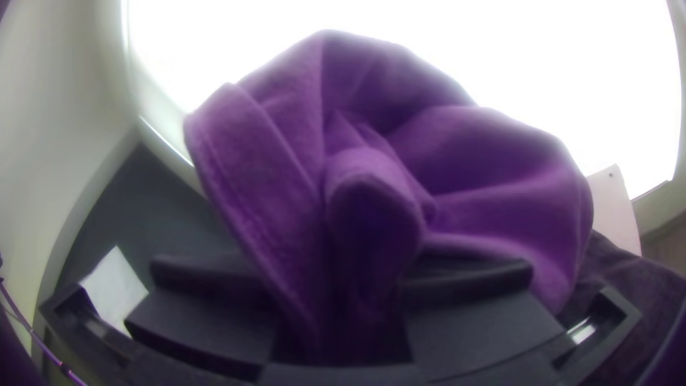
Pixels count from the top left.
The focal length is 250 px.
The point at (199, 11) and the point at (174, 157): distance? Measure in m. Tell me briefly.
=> Looks like 1.10 m.
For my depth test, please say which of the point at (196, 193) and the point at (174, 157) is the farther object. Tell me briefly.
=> the point at (196, 193)
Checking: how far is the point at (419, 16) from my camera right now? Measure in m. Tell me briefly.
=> Looks like 0.35 m.
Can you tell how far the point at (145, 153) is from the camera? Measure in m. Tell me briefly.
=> 1.51 m from the camera.
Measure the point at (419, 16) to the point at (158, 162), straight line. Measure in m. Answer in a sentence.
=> It's about 2.03 m.
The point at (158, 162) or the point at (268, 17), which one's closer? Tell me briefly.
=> Should be the point at (268, 17).
